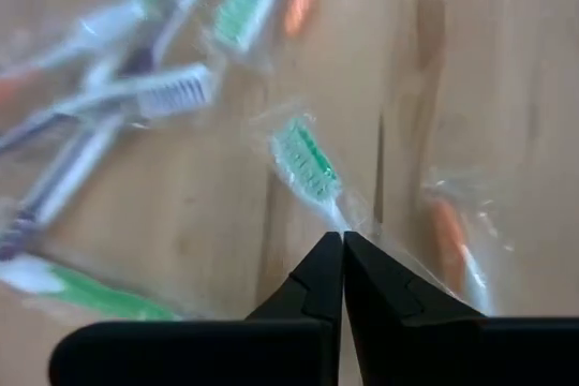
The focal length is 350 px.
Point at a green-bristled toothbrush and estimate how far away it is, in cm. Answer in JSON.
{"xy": [307, 171], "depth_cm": 13.9}
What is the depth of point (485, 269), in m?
0.123
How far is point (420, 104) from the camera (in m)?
0.134
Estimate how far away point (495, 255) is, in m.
0.123
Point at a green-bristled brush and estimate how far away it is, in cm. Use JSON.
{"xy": [242, 15], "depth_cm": 13.9}
